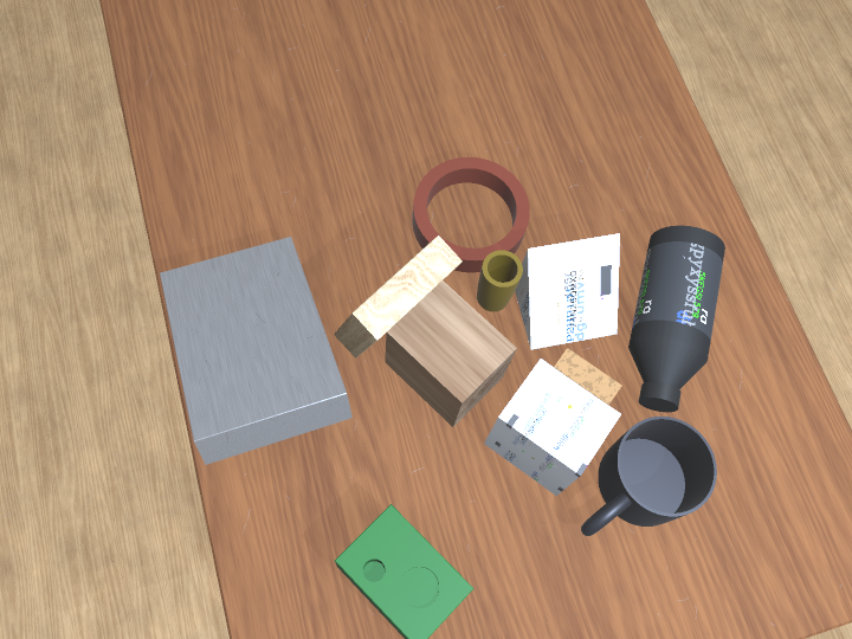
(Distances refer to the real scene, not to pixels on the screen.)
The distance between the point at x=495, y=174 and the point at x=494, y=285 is 122 millimeters.
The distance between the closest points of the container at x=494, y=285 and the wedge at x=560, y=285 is 4 millimeters.
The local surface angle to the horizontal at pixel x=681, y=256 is 20 degrees.
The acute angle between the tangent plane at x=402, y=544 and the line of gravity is 90 degrees.
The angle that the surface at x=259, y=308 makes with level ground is 19 degrees.
